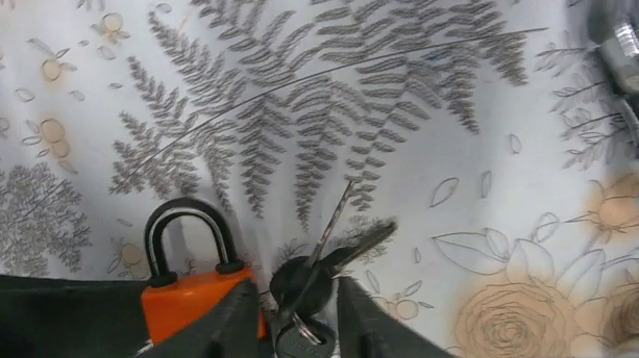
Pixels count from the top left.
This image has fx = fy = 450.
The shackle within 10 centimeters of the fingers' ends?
Yes
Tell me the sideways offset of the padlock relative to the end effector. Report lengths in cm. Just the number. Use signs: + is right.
-4.2
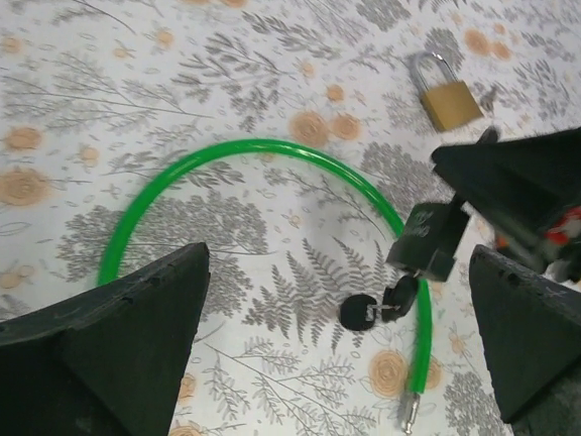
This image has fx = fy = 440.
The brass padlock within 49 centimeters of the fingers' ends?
Yes
